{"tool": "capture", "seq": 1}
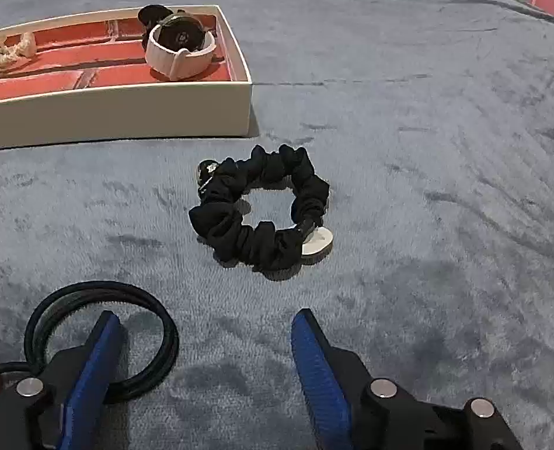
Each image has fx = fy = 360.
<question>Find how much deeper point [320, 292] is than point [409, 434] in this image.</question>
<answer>about 80 millimeters</answer>
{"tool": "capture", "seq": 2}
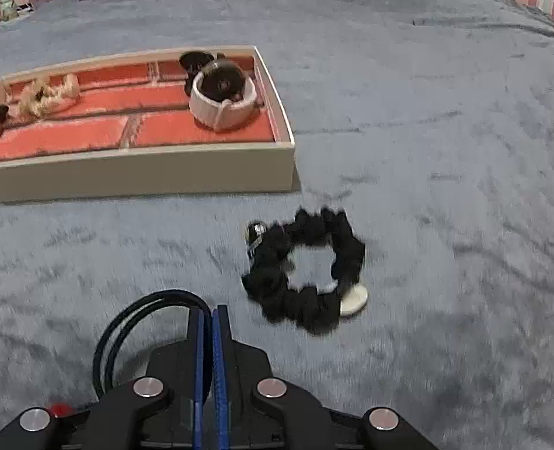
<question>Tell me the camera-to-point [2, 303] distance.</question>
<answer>about 144 millimeters</answer>
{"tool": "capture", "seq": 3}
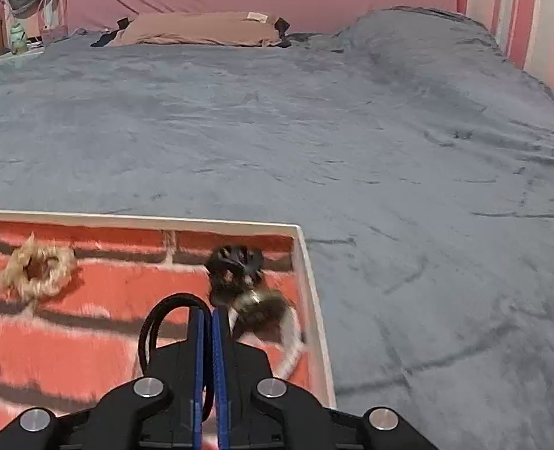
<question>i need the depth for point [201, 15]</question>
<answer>about 1418 millimeters</answer>
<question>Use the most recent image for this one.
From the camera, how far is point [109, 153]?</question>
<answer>about 478 millimeters</answer>
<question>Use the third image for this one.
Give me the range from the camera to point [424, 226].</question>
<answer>about 421 millimeters</answer>
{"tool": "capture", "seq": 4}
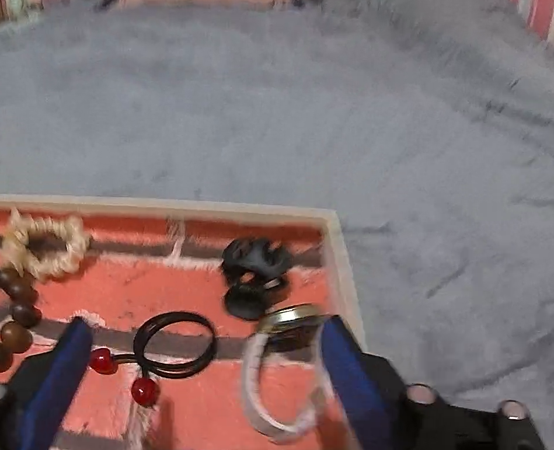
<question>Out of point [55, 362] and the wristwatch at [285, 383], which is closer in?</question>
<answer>point [55, 362]</answer>
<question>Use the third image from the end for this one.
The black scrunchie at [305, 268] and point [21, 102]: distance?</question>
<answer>about 348 millimeters</answer>
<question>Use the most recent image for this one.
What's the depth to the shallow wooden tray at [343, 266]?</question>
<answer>about 244 millimeters</answer>
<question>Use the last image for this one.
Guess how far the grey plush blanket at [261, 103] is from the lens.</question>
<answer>about 488 millimeters</answer>
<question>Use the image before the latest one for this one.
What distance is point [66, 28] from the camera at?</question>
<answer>about 1437 millimeters</answer>
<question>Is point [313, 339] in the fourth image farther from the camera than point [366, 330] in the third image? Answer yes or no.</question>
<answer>no</answer>
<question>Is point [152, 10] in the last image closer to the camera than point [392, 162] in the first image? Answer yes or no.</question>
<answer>no</answer>
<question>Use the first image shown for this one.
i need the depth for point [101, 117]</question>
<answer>about 180 millimeters</answer>
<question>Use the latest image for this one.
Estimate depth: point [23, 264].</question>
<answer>about 220 millimeters</answer>
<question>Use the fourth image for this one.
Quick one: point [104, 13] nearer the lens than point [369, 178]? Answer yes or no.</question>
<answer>no</answer>
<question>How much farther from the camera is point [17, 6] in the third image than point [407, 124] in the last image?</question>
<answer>853 millimeters</answer>
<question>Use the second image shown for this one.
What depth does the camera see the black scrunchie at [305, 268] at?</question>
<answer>about 188 millimeters</answer>
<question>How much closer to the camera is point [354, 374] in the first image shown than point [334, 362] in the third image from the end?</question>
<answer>64 millimeters</answer>
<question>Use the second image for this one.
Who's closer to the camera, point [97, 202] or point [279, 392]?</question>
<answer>point [279, 392]</answer>
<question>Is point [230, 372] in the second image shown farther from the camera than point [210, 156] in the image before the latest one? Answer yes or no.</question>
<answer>no</answer>
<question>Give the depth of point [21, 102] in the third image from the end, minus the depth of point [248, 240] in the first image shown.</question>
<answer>162 millimeters</answer>
